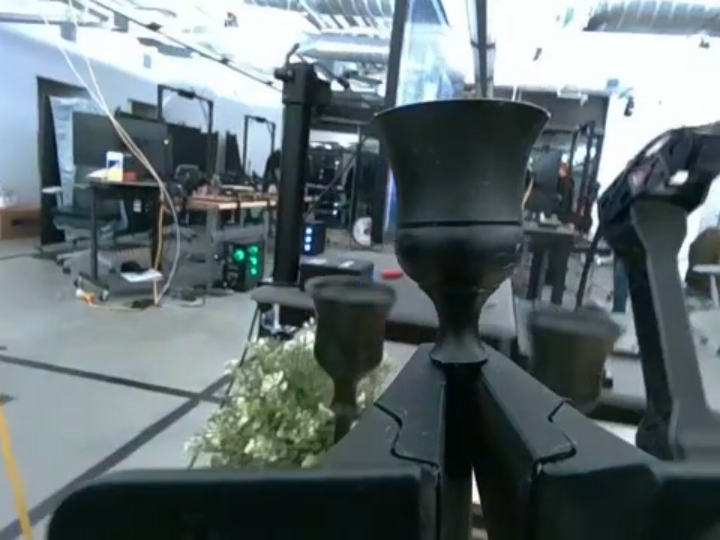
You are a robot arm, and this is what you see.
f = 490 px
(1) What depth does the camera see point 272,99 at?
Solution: 582.6 centimeters
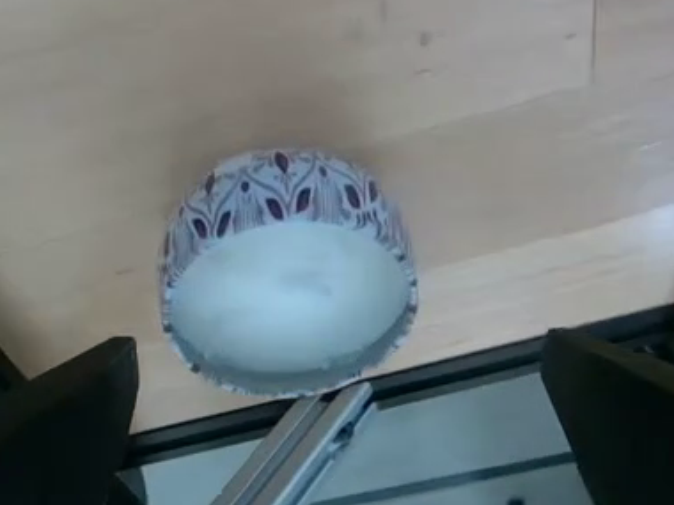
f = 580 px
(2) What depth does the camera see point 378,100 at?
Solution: 14.3 centimeters
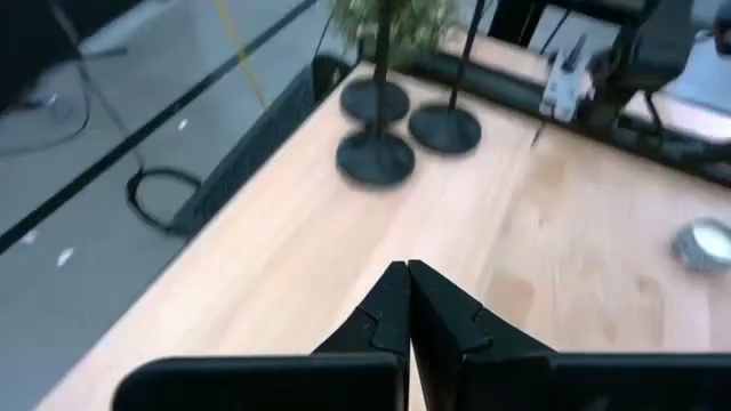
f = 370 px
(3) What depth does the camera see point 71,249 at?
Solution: 133.6 centimeters
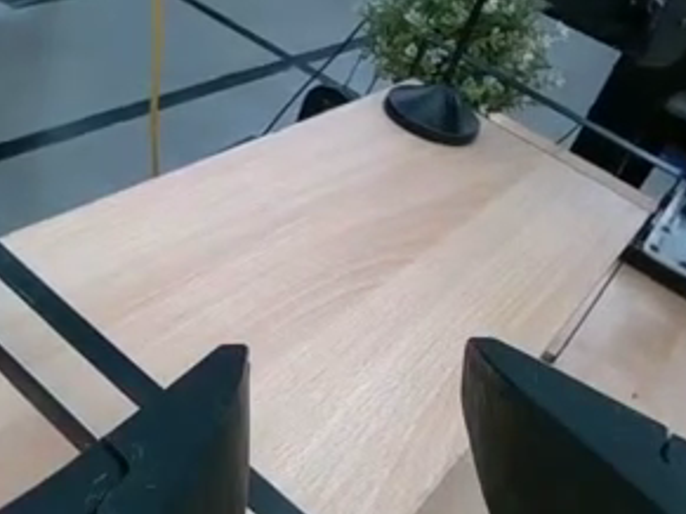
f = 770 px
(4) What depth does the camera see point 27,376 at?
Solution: 26.3 centimeters
